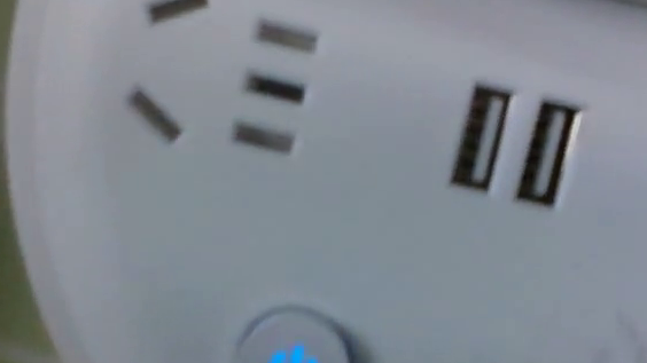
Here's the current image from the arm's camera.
**Which object lies further away from the lens, the spot at pixel [445, 164] or the spot at pixel [16, 299]? Return JSON.**
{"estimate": "spot at pixel [16, 299]"}

**How far is the spot at pixel [540, 301] from where the picture was taken, in cm? Return JSON.**
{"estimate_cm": 13.2}

**What's the depth to the spot at pixel [382, 88], in cm? Return JSON.**
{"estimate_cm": 13.1}

**At what distance from the camera does the spot at pixel [491, 326] appear, in cm? Return JSON.**
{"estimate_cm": 13.2}

**How much distance separates the camera from the spot at pixel [480, 316], in cm? Return JSON.**
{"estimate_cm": 13.2}

**how far is the spot at pixel [540, 301] from the spot at pixel [480, 316] in real life
Report lengths in cm. Return JSON.**
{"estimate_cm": 0.8}

**the camera and the spot at pixel [255, 54] more than 20 centimeters apart? Return JSON.**
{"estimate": false}

**what's the real distance the spot at pixel [491, 326] to the spot at pixel [255, 54]
Report lengths in cm. Return JSON.**
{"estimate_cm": 4.6}

